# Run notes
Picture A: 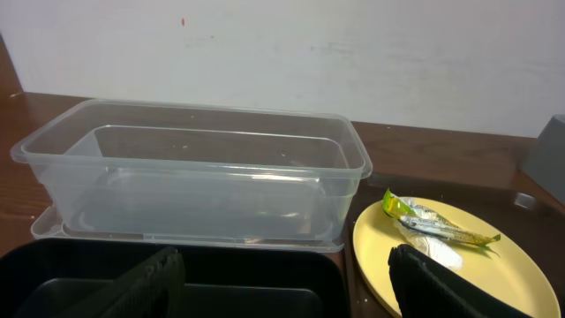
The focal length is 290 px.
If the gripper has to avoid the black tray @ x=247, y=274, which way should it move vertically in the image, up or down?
up

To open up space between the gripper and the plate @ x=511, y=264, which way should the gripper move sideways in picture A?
left

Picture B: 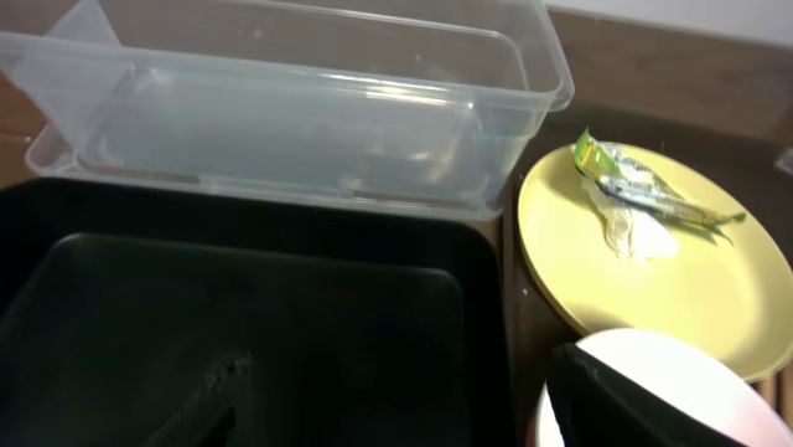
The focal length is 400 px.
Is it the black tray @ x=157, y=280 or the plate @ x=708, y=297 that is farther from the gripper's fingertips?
plate

